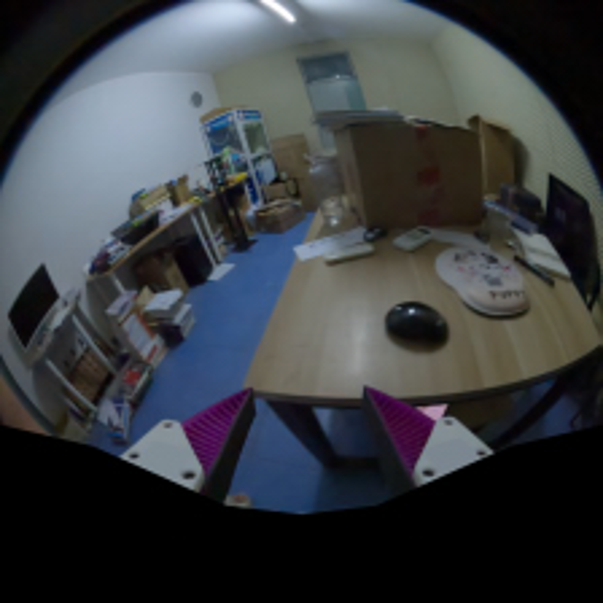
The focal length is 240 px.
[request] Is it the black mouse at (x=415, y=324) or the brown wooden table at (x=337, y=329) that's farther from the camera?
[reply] The brown wooden table
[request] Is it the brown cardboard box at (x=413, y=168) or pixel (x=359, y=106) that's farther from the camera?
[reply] Pixel (x=359, y=106)
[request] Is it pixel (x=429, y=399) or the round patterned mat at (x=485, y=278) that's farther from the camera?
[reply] The round patterned mat at (x=485, y=278)
